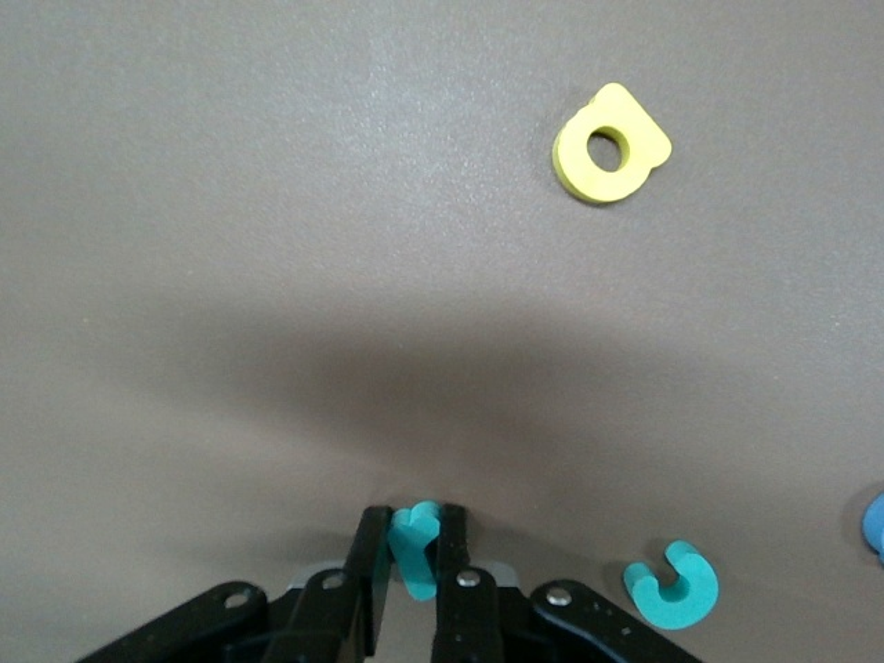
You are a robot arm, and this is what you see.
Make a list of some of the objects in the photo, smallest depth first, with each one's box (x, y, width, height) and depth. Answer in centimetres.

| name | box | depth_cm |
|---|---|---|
| yellow foam letter | [552, 83, 119, 120] | 13.4 |
| teal hook-shaped piece | [623, 540, 97, 90] | 15.5 |

